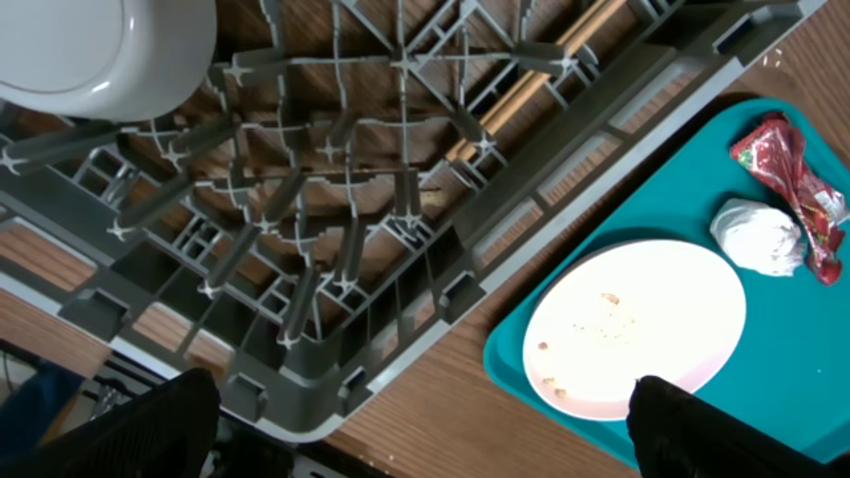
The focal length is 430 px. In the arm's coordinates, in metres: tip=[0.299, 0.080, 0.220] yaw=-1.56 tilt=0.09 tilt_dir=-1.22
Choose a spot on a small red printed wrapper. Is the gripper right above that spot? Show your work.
Small red printed wrapper: pixel (768, 152)
Where the gripper would land: (400, 156)
Gap right in the picture ≈ 0.259 m
Gap up in the picture ≈ 0.004 m
Picture right, in the arm's axes = (cos(yaw), sin(yaw)) = (cos(-1.56), sin(-1.56)) = (0.011, -1.000)
Picture up, in the arm's axes = (-sin(yaw), cos(yaw)) = (1.000, 0.011)
Move = gap right × picture right + gap up × picture up = 0.259 × (0.011, -1.000) + 0.004 × (1.000, 0.011) = (0.007, -0.259) m
Goal = tip + move = (0.299, 0.080) + (0.007, -0.259) = (0.306, -0.179) m
Distance to move = √(0.007² + (-0.259)²) = 0.259 m
Lined up (within 0.02 m)? 0.259 ≥ 0.02, so no
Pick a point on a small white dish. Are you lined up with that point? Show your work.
Small white dish: pixel (639, 316)
Where the gripper would land: (400, 156)
Gap right in the picture ≈ 0.202 m
Gap up in the picture ≈ -0.140 m
Picture right, in the arm's axes = (cos(yaw), sin(yaw)) = (cos(-1.56), sin(-1.56)) = (0.011, -1.000)
Picture up, in the arm's axes = (-sin(yaw), cos(yaw)) = (1.000, 0.011)
Move = gap right × picture right + gap up × picture up = 0.202 × (0.011, -1.000) + (-0.140) × (1.000, 0.011) = (-0.138, -0.204) m
Goal = tip + move = (0.299, 0.080) + (-0.138, -0.204) = (0.161, -0.124) m
Distance to move = √((-0.138)² + (-0.204)²) = 0.246 m
Lined up (within 0.02 m)? 0.246 ≥ 0.02, so no
